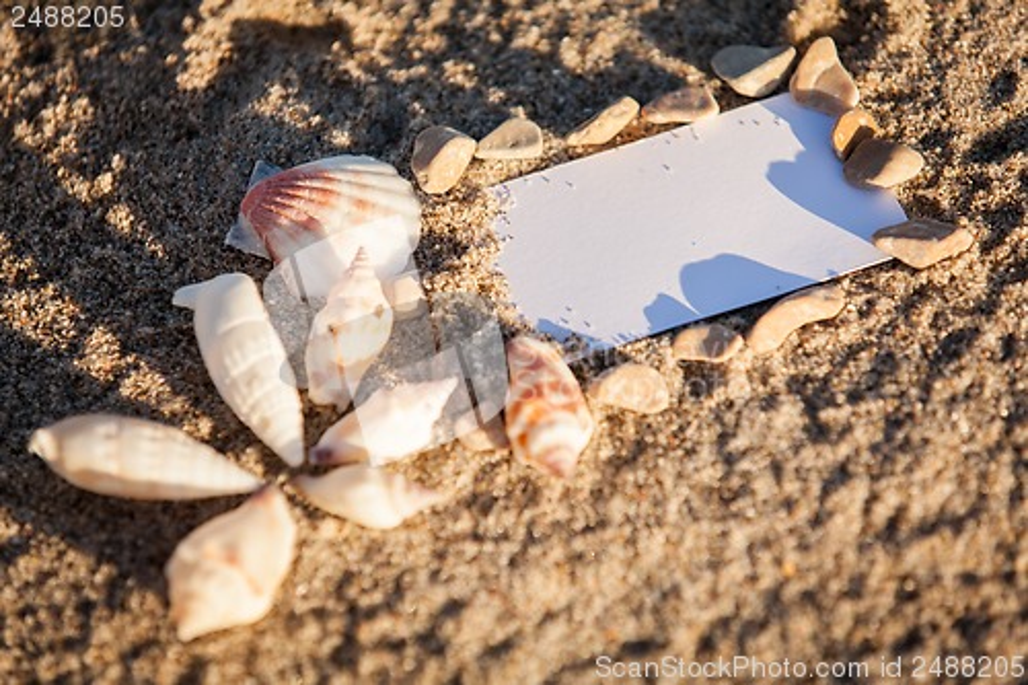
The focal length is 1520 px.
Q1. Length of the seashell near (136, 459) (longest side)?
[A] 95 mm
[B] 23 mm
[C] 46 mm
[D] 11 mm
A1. [C] 46 mm

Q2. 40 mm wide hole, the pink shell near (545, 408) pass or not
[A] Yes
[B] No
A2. [A] Yes

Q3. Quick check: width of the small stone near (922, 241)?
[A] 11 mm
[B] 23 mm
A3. [A] 11 mm

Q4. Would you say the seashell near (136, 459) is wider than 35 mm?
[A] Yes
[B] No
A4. [B] No

